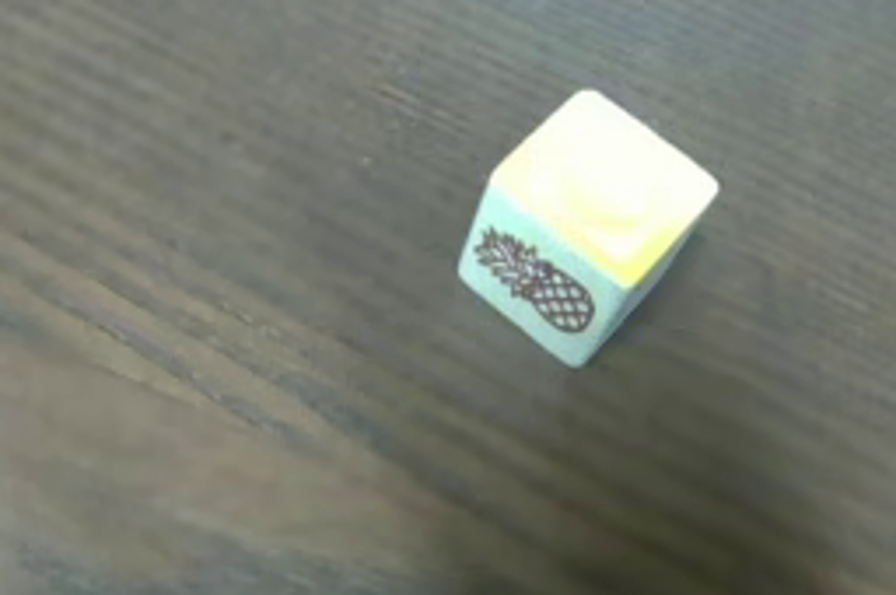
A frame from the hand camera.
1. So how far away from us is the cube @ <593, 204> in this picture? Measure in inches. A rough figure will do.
approx. 7 inches
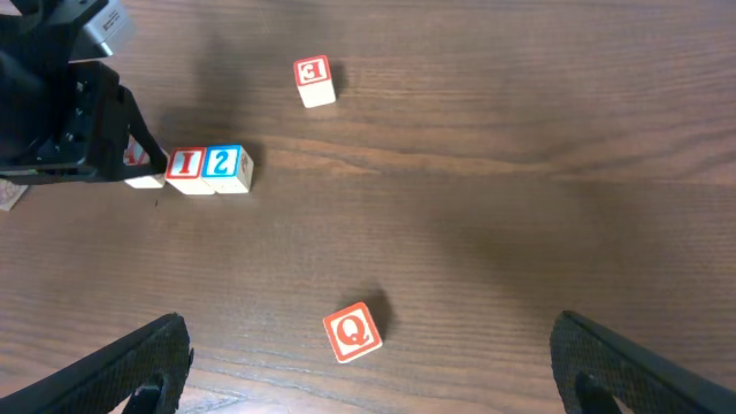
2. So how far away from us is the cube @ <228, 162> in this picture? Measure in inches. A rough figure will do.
approx. 12 inches
